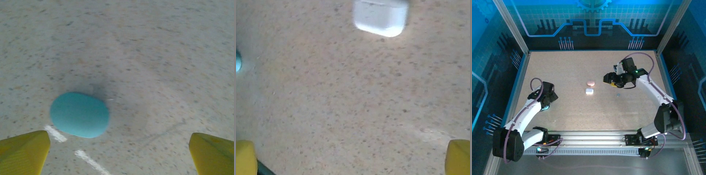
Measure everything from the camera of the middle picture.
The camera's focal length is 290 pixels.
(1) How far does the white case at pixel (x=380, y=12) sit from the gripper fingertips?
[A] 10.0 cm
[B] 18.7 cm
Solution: B
